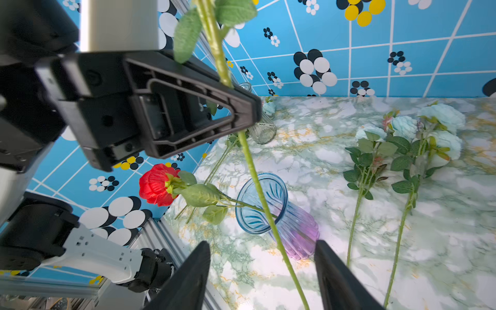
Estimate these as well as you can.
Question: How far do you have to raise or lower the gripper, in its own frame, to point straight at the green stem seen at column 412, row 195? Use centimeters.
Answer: Move the gripper 14.6cm down.

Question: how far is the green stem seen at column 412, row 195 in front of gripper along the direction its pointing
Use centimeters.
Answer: 22.0cm.

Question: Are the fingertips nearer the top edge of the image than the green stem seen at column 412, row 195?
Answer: No.

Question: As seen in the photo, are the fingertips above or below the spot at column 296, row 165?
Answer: In the photo, the fingertips are below the spot at column 296, row 165.

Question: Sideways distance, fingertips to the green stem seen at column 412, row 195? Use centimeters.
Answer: Roughly 31.4cm right.

